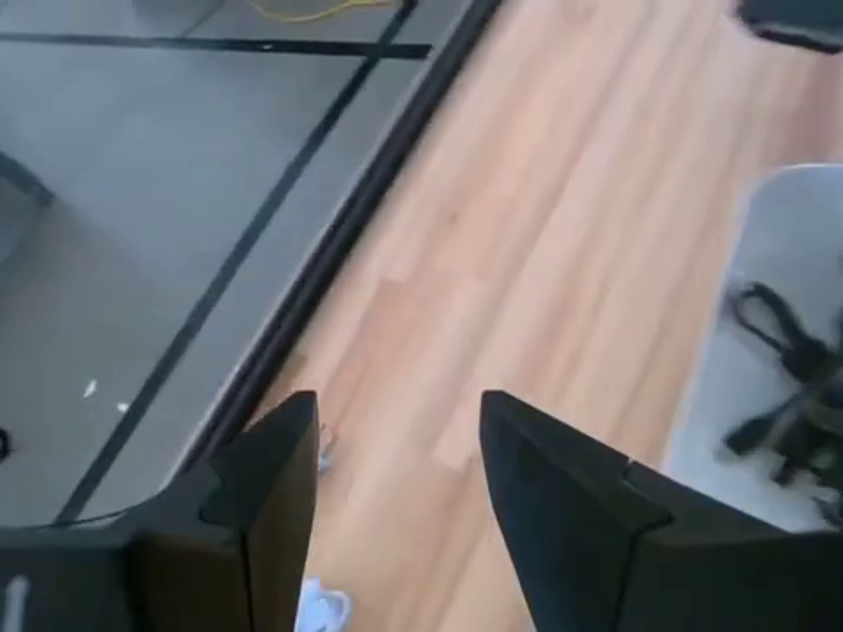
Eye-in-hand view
Q: The white tray seen at (810, 202) sits on which side of the fingers, left or right?
A: right
Q: how far do I still have to push forward to be even with the white tray seen at (810, 202)
Give it in mm. Roughly is fine. Leave out the unit.
A: 172
Q: Up or down, going by the wrist camera, to point the end effector at the white tray seen at (810, 202)?
A: up
